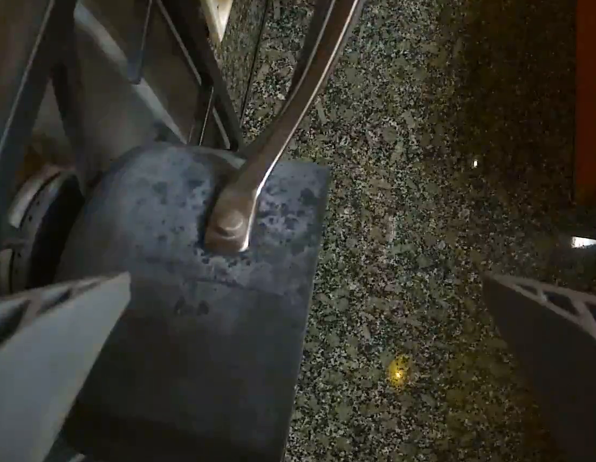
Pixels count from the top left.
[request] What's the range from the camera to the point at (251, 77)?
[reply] 70.2 centimeters
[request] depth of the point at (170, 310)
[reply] 18.2 centimeters
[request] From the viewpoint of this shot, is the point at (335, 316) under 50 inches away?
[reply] yes
